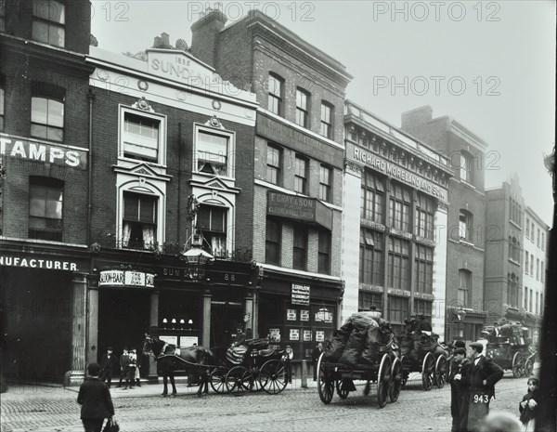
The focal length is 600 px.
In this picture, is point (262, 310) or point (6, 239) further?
point (262, 310)

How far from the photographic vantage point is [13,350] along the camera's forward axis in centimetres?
1975

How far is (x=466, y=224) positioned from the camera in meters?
39.7

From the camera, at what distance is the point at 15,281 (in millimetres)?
18766

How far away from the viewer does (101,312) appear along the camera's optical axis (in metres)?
20.2

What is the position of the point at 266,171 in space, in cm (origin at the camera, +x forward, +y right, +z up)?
(2511, -48, 185)

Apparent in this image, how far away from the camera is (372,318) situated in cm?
1495

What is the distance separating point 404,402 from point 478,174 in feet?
92.7

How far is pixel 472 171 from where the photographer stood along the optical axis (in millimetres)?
40281

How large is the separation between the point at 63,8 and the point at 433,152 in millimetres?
23687

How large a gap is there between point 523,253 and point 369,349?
102 ft

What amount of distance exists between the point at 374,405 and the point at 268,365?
12.2 ft

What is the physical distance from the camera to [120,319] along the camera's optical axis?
2050cm

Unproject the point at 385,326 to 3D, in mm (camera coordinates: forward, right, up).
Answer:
(14969, 2656, -2737)

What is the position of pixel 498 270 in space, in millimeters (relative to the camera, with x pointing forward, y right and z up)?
(40125, 14641, -3637)

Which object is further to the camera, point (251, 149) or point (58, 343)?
point (251, 149)

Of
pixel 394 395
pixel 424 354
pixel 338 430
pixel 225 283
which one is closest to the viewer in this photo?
pixel 338 430

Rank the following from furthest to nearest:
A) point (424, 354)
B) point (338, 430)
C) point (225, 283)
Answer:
1. point (225, 283)
2. point (424, 354)
3. point (338, 430)

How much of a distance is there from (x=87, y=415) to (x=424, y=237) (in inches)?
1165

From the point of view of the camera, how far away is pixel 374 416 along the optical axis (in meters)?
12.9

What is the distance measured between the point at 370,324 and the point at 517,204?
30024 mm

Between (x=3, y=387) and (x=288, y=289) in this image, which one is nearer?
(x=3, y=387)

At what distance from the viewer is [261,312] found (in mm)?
24828
